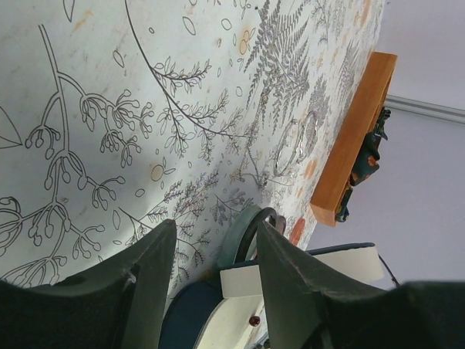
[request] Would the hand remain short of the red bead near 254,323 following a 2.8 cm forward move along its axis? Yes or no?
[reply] No.
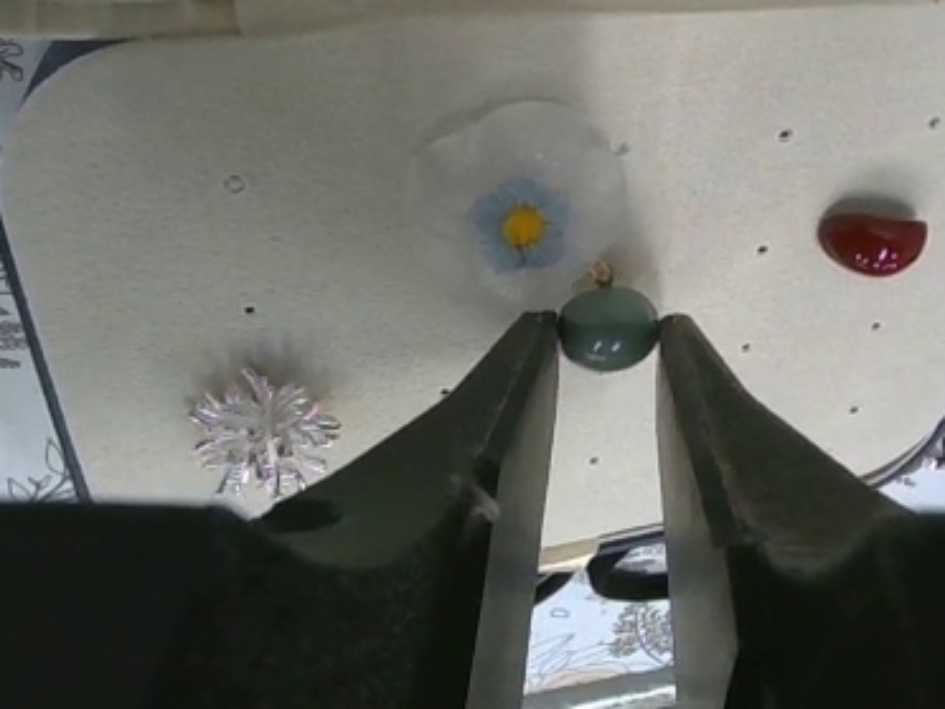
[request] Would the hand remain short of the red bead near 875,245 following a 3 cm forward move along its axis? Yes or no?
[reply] No.
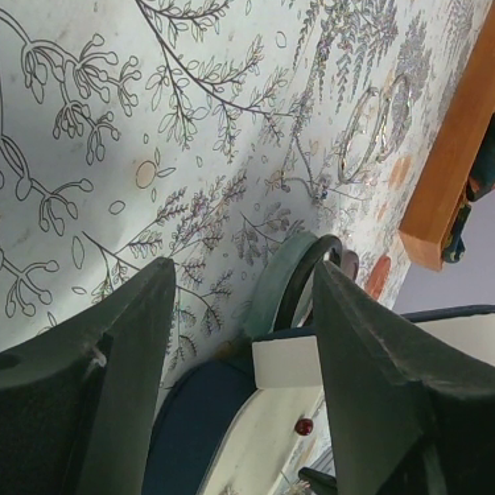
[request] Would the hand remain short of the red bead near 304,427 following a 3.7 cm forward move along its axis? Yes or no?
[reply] No.
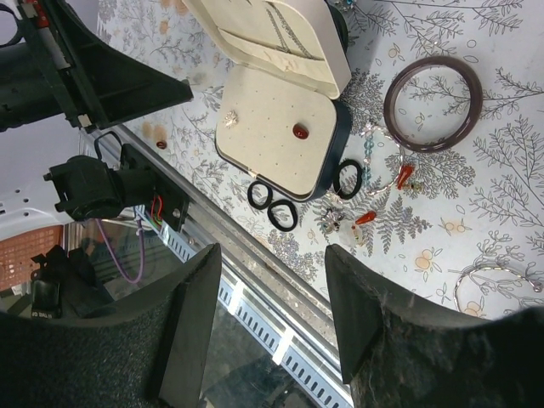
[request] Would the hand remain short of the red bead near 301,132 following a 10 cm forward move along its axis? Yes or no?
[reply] Yes.
